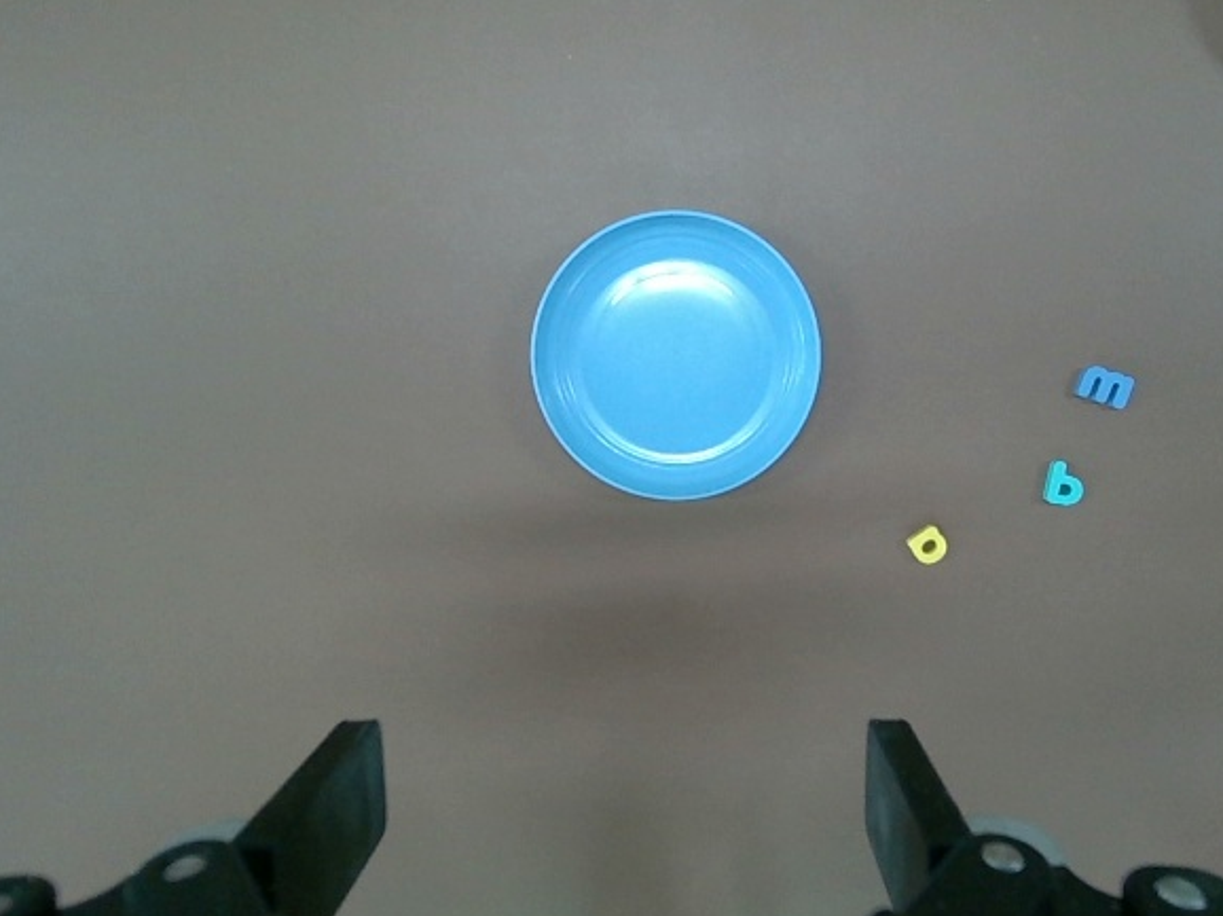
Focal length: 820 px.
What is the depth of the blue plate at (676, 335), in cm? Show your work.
Actual span ~ 19.6 cm
Opposite edges: (532, 355), (819, 355)
Span in pixels = 819 - 532 = 287 px
Depth = focal length * actual span / span in pixels = 820 * 19.6 / 287 = 56.0 cm
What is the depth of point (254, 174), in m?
0.567
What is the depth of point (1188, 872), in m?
0.098
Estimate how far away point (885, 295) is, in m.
0.576
